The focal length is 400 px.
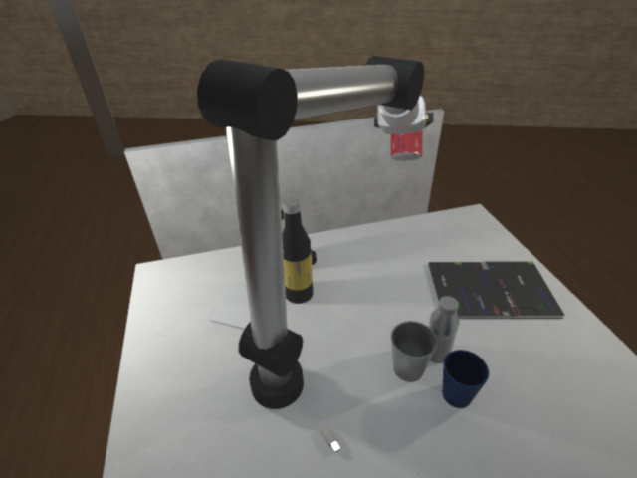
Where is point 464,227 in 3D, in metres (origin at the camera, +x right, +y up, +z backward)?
(0.367, 0.029, -1.015)

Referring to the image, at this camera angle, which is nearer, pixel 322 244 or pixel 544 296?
pixel 544 296

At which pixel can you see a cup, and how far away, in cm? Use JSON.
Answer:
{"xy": [413, 345], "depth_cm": 70.2}

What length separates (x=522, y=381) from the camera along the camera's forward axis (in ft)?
2.224

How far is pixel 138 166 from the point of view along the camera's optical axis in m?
1.089

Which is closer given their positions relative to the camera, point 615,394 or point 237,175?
point 237,175

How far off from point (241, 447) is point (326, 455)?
129 mm

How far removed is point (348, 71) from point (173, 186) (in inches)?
31.33

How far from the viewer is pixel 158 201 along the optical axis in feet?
3.820

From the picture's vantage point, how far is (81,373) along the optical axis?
1.521 meters

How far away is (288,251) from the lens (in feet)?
2.445

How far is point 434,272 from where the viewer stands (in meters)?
0.878

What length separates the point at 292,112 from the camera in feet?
1.350

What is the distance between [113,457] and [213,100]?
1.792 ft

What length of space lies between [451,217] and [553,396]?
0.504 meters

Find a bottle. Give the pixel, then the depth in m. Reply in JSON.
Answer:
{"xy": [444, 327], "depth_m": 0.653}

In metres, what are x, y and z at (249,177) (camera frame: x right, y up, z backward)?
(-0.073, 0.064, -0.425)

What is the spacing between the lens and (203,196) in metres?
1.190

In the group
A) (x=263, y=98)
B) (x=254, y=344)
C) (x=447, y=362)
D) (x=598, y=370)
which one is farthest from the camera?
(x=598, y=370)

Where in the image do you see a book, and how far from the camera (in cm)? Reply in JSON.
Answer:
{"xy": [496, 290], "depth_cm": 83.1}
